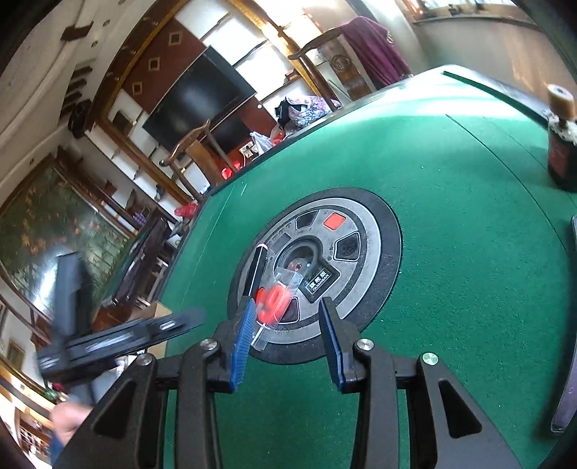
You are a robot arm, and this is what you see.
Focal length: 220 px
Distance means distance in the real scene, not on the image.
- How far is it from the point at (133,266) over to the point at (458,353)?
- Approximately 1847mm
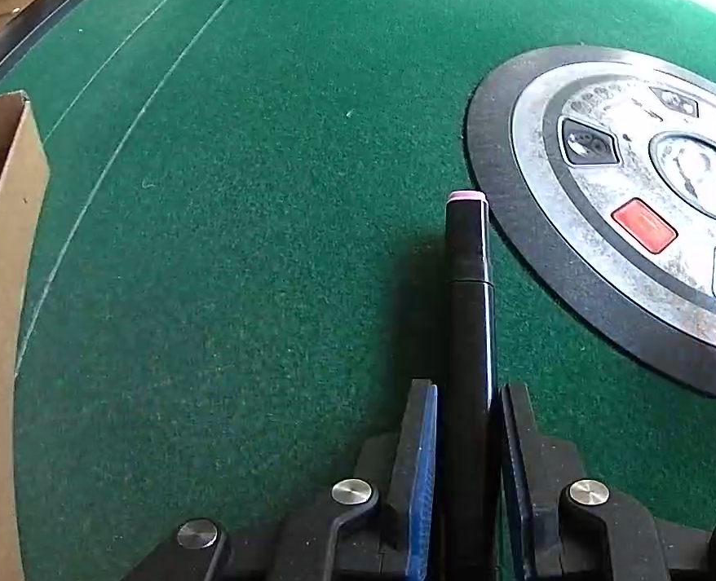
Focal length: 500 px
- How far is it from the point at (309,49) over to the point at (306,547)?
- Approximately 226mm
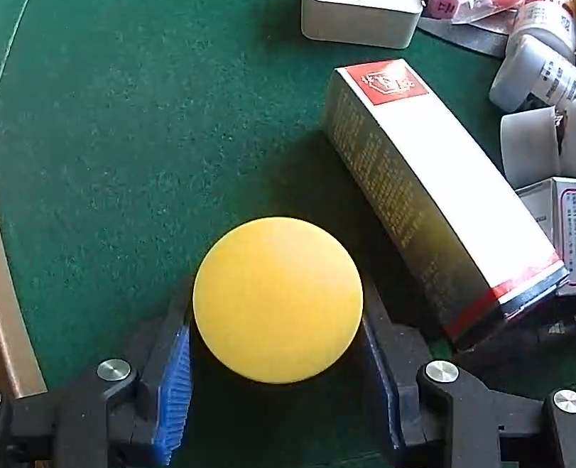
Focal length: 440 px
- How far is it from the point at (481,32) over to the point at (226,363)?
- Approximately 188mm
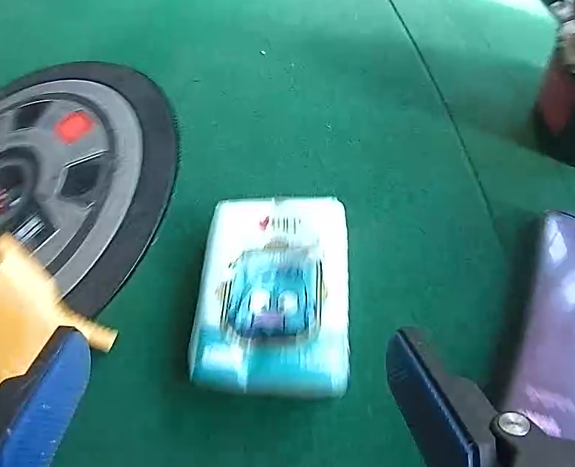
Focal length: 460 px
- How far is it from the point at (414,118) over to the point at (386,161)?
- Approximately 34mm
